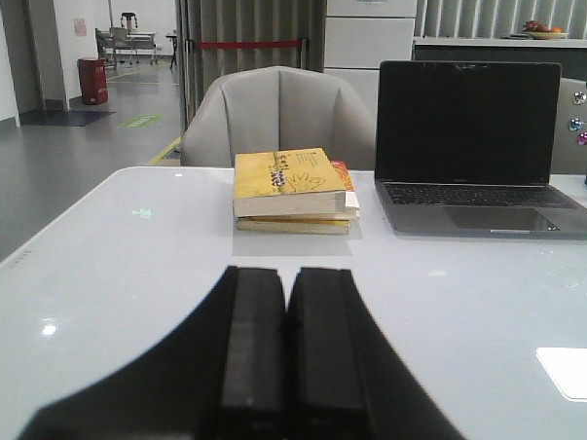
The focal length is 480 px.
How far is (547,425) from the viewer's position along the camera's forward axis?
35.3 cm

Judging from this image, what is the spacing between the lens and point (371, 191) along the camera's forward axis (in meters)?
0.812

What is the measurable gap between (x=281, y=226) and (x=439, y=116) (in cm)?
36.2

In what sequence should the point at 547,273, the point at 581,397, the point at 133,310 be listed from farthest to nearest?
the point at 547,273
the point at 133,310
the point at 581,397

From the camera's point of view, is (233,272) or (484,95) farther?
(484,95)

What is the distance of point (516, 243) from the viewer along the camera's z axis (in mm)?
628

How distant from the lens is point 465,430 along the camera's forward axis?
0.348 metres

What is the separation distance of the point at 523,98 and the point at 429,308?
49.2cm

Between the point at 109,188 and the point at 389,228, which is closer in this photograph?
the point at 389,228

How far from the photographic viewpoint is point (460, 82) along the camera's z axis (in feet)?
2.600

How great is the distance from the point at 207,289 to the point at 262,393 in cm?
45.1

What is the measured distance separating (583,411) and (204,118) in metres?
0.933

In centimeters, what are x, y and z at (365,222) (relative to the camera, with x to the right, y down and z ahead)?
(10.3, 0.3, 68.6)

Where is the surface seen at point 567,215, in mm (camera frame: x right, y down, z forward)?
(395, -7, 700)

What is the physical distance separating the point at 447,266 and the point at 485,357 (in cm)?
16.4

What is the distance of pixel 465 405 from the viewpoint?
0.369 metres

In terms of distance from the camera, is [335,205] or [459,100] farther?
[459,100]

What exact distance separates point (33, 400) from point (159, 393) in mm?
361

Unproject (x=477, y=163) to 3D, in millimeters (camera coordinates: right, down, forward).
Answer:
(317, -99, 827)

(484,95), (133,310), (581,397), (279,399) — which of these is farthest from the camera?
(484,95)

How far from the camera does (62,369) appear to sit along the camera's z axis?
1.304 ft

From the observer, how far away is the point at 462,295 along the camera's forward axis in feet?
1.681

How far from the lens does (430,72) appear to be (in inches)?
31.06
